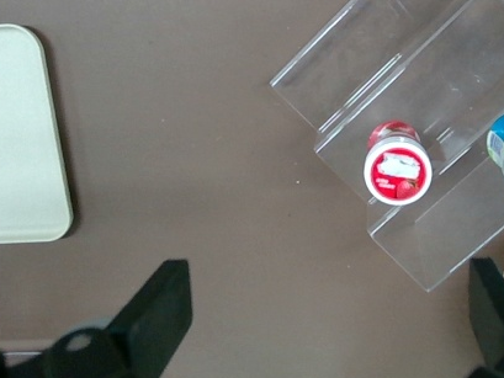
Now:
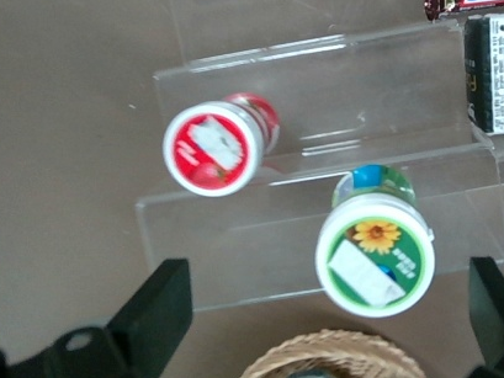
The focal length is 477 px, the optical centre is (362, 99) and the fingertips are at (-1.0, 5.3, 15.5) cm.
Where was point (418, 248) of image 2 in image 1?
out of view
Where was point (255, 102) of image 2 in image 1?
[393, 126]
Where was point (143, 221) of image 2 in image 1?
[378, 242]
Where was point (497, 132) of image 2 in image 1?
out of view
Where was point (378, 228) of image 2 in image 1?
out of view
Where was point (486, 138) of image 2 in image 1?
out of view
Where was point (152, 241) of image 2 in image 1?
[391, 252]
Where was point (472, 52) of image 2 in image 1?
out of view
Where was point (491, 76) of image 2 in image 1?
out of view
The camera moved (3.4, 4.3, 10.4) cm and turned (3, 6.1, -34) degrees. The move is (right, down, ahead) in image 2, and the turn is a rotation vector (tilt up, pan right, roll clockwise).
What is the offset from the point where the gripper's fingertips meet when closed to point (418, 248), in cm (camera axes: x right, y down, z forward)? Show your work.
Match in image 1: out of view, so can't triangulate
Depth ~ 21.4 cm
Right of the camera = (x - centre x) * depth / focal length = (418 - 362) * 21.4 / 477 = 2.5 cm
Down from the camera = (y - centre y) * depth / focal length = (248 - 99) * 21.4 / 477 = 6.7 cm
Offset = (right, down, depth) - fingertips = (2.5, 6.7, 21.4) - (-1.0, 5.3, 15.5) = (3.5, 1.4, 5.9) cm
Between the fingers? no
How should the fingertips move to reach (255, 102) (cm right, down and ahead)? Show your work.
Match in image 1: (393, 126)
Lens distortion: small
Corrected for the turn = (393, 126) rotated by (-3, -6.1, 34) degrees = (317, 148)
Shift in x = 317 - 255 = 62 px
Pixels from centre = 317 - 362 = -45 px
Depth = (focal length * move right - pixels from centre * move ahead) / shift = (477 * 3.4 - (-45) * 10.4) / 62 = (1621.8 - (-468)) / 62 = 2089.8 / 62 = 33.7 cm
Right of the camera = (x - centre x) * depth / focal length = (255 - 362) * 33.7 / 477 = -7.6 cm
Down from the camera = (y - centre y) * depth / focal length = (102 - 99) * 33.7 / 477 = 0.2 cm
Offset = (right, down, depth) - fingertips = (-7.6, 0.2, 33.7) - (-1.0, 5.3, 15.5) = (-6.6, -5.1, 18.2) cm
Between the fingers? no
